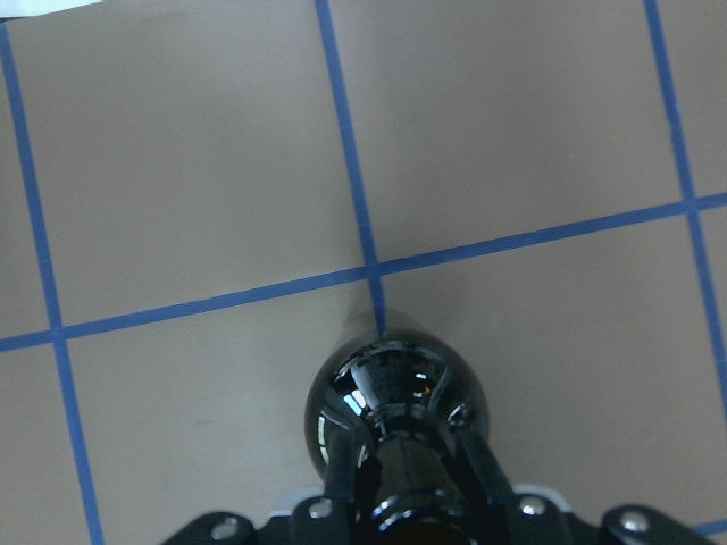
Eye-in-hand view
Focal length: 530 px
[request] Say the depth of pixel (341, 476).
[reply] about 13.0 centimetres
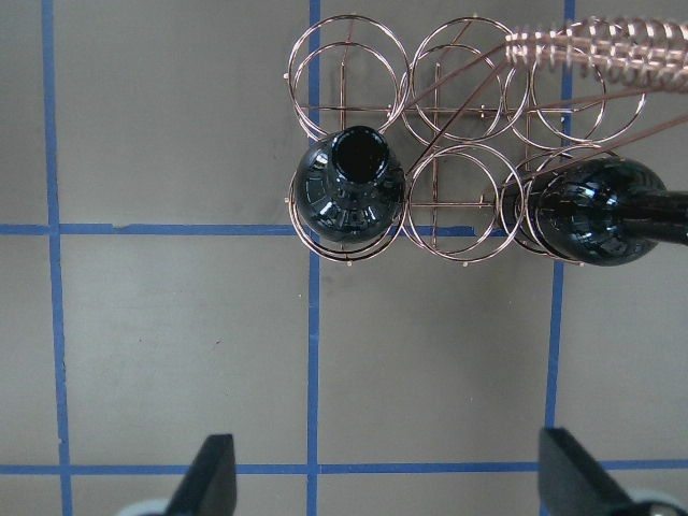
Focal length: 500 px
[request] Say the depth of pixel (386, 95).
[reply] about 46.3 centimetres
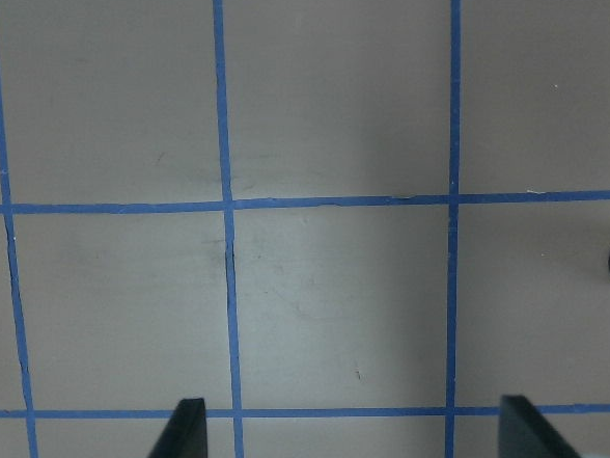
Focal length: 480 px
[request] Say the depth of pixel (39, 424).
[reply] about 55.8 centimetres
